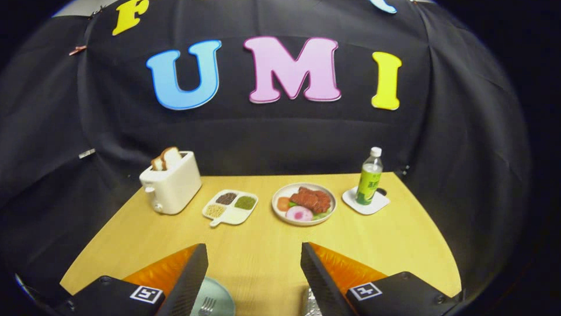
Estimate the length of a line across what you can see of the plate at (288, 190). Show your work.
Physical span ≈ 20.7 cm
Edge pixels: (271, 204), (336, 204)
Apparent span = 336 − 271 = 65 px
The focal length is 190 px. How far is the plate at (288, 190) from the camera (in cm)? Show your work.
Distance = focal length × physical span ÷ apparent span = 190 × 20.7 ÷ 65 = 60.5 cm
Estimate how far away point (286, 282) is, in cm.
34.3
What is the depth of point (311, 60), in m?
0.571
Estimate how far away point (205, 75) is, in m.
0.628
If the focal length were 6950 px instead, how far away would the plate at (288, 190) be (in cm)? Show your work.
Distance = focal length × physical span ÷ apparent span = 6950 × 20.7 ÷ 65 = 2213.3 cm
